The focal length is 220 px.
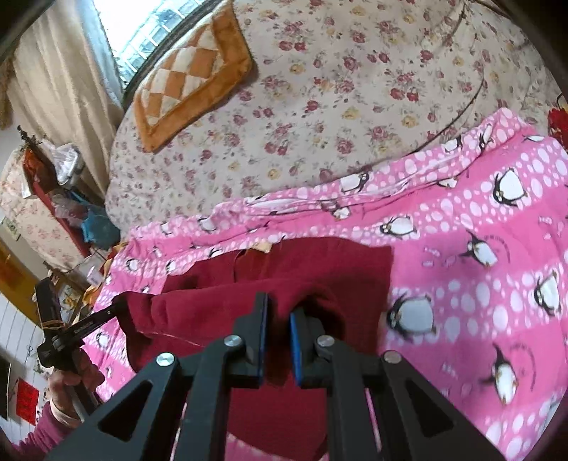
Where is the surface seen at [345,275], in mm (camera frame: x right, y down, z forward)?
(81, 37, 236)

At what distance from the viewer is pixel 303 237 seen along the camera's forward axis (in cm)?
34.0

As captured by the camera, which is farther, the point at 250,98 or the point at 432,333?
the point at 250,98

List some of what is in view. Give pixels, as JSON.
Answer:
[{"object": "beige curtain", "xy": [60, 81]}]

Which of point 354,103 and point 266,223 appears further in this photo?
point 266,223

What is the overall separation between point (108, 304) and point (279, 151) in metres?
0.673

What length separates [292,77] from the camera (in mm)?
322

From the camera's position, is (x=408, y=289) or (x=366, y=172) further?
(x=366, y=172)

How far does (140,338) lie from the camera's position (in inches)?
10.63

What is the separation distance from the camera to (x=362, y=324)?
18.5cm

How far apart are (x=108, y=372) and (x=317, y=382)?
641 mm

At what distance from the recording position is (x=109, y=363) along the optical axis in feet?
1.340

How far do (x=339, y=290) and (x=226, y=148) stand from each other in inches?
15.05

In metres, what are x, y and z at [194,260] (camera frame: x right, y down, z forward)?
(-0.203, 0.047, 0.527)

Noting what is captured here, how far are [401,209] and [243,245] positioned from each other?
0.303 meters

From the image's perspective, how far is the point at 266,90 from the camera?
1.155 feet

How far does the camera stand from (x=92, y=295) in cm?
59.5

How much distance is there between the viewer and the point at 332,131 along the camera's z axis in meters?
0.326
